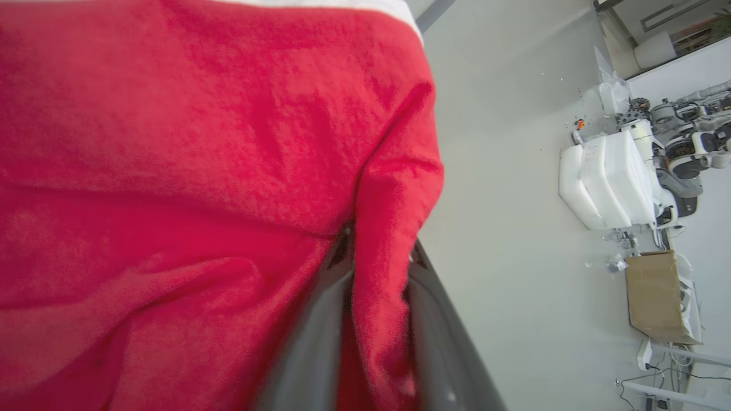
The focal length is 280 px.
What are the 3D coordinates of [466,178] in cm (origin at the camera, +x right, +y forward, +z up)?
(36.7, 100.2, 9.0)

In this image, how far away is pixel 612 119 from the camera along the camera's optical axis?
213.2 cm

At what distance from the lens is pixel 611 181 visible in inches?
50.10

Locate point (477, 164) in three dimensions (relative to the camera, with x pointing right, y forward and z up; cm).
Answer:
(42.7, 105.6, 14.7)

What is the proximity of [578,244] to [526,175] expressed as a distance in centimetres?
54.2

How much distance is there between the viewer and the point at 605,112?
211.4 centimetres

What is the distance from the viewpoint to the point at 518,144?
125.3cm

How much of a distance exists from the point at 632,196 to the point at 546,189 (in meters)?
0.40

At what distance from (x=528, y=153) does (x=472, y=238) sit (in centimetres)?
63.3

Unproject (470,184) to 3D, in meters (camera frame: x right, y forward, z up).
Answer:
(0.381, 1.008, 0.070)

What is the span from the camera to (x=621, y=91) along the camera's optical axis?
87.38 inches

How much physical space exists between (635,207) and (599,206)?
144 mm

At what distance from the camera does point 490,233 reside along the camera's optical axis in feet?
3.34

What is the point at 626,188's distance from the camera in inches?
49.81

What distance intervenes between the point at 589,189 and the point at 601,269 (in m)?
0.56

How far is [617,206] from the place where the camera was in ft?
4.41

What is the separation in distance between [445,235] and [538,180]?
72.6 centimetres

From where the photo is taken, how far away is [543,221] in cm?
126.9
